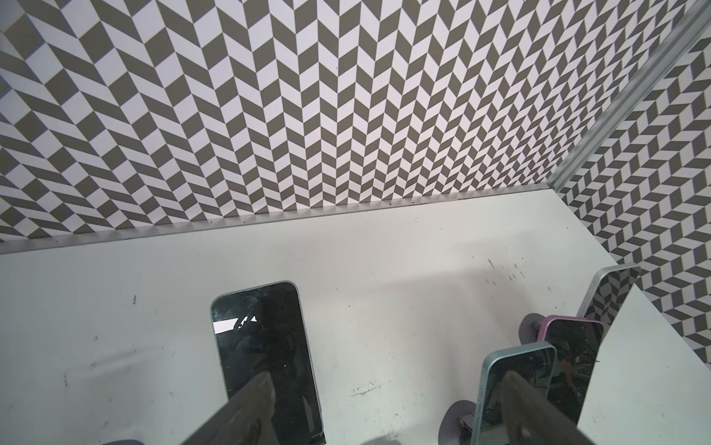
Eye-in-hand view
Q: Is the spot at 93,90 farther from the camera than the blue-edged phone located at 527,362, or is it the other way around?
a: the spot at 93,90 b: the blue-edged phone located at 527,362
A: a
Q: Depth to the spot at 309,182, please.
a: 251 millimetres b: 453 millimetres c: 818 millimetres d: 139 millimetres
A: b
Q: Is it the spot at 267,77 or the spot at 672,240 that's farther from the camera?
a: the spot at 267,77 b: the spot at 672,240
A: b
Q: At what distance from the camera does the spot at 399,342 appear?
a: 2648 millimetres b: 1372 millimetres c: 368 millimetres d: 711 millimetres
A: c
